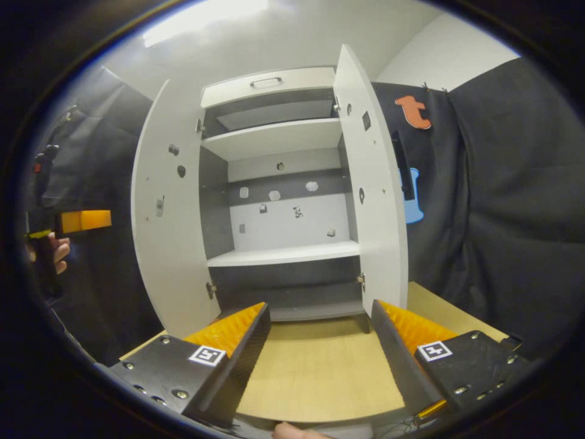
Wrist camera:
depth check: the spot at pixel (x=460, y=125) beyond the spot at pixel (x=187, y=233)?
yes
what depth is the spot at pixel (x=353, y=359) at
Measure in inches. Reply in plain English.
I'd estimate 14.9 inches.
quick check: the spot at pixel (x=346, y=210) or the spot at pixel (x=348, y=186) closer to cam? Reply in plain English.
The nearer one is the spot at pixel (x=348, y=186).
Estimate the camera's range to the spot at pixel (x=448, y=130). Measure in inches. Reply in plain English.
Maybe 26.0 inches.
distance from camera to the spot at pixel (x=454, y=106)? Measure in inches. Reply in plain English.
24.6 inches or so.
